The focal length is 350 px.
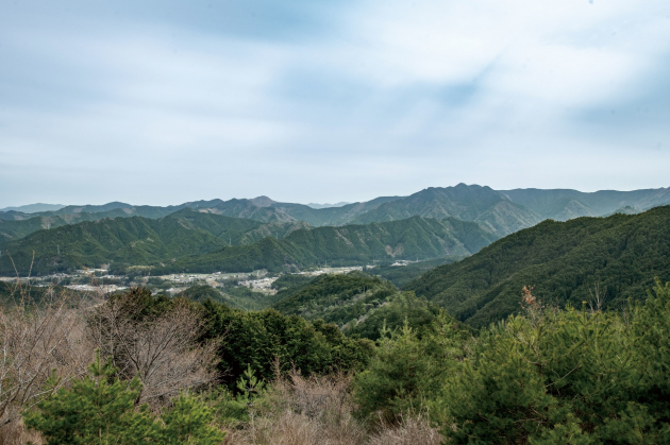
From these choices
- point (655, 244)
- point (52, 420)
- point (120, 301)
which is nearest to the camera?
point (52, 420)

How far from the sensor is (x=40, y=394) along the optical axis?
6.38m

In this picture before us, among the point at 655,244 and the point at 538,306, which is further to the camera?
the point at 655,244

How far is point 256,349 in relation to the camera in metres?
28.7

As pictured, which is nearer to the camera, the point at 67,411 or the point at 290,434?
the point at 67,411

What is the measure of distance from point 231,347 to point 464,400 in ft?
84.4

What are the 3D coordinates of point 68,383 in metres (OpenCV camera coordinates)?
(-7.24, 4.39, 9.59)

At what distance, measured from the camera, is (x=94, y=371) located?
18.5 ft

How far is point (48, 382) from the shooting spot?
6191mm

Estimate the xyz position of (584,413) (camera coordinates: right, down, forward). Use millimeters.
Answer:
(4315, 3312, 6109)

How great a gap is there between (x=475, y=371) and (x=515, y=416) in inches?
38.8

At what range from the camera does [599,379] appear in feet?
19.3

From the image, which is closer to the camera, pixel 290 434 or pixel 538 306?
pixel 290 434

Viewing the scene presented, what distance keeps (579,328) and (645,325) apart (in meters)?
2.04

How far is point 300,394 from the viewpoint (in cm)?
1819

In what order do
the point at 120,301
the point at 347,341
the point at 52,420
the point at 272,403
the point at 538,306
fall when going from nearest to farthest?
the point at 52,420
the point at 538,306
the point at 272,403
the point at 120,301
the point at 347,341

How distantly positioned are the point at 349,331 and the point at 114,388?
5823 cm

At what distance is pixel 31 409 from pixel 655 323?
1153 centimetres

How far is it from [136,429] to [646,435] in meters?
7.49

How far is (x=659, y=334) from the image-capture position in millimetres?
6301

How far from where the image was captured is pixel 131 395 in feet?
18.4

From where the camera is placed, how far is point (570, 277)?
79.5 m

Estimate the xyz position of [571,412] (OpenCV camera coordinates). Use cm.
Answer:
(400, 322, 597)
